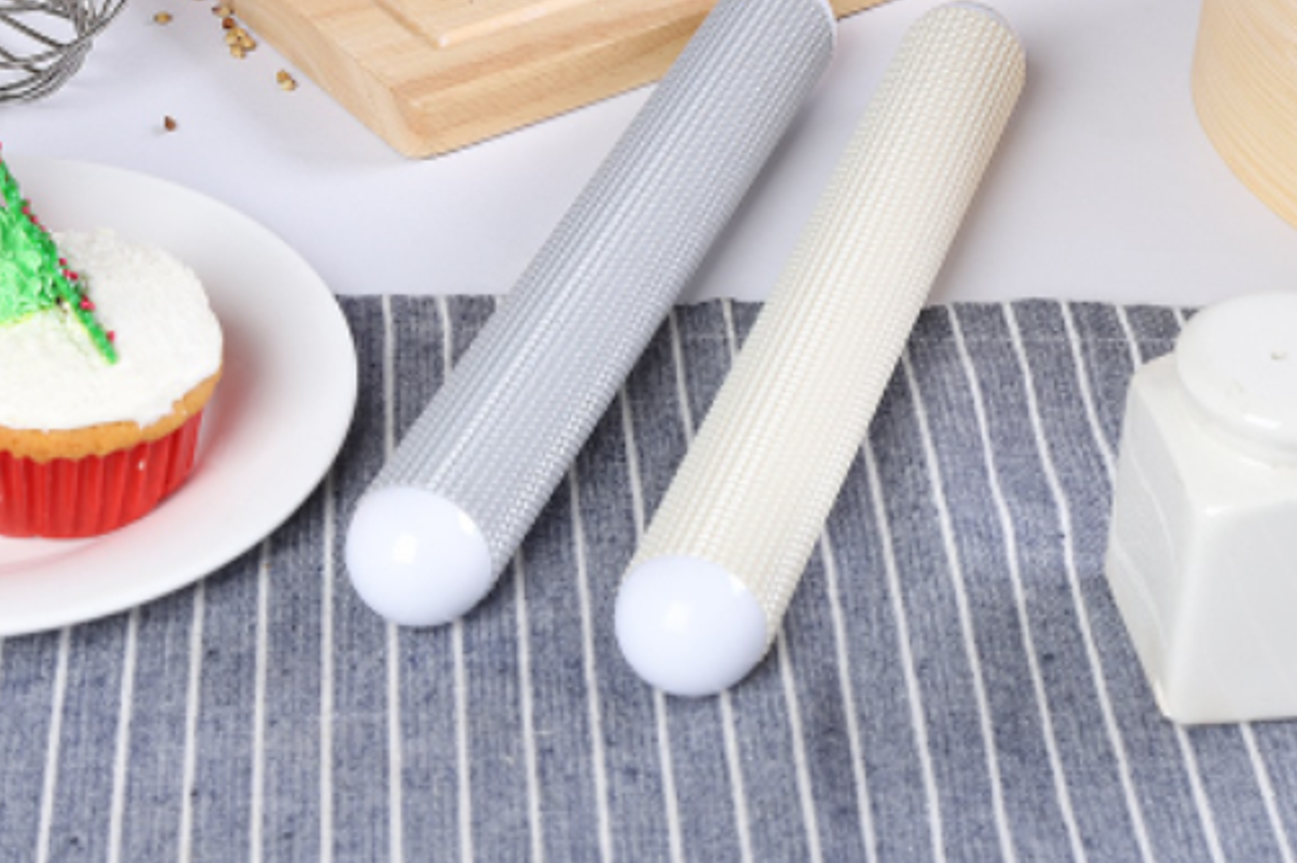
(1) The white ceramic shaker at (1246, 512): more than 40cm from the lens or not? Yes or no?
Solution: yes
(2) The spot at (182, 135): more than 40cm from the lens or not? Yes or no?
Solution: yes
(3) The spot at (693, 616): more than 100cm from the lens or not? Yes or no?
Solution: no
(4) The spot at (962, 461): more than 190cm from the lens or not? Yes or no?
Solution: no
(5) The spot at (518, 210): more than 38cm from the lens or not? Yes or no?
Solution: yes
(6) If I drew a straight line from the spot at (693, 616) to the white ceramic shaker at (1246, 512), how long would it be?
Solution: around 0.128m
